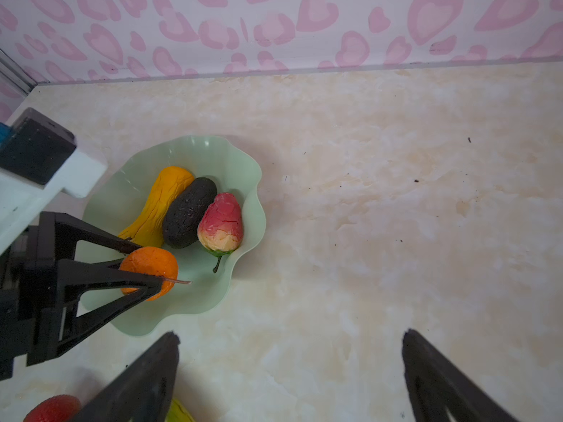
How far is it from the fingertips to the strawberry near (58, 407)? Report lengths in cm. Leave out the unit. Answer: 28.9
How far is it from the fingertips to the avocado near (190, 204)? Report lengths in cm. Leave out the unit. Answer: 23.6
How far is it from the fingertips to the fruit bowl near (205, 154)? Report lengths in cm. Leave out the unit. Answer: 28.3
How far is it from the fingertips to the yellow-orange gourd near (145, 231)? Report lengths in cm. Leave out the unit. Answer: 26.1
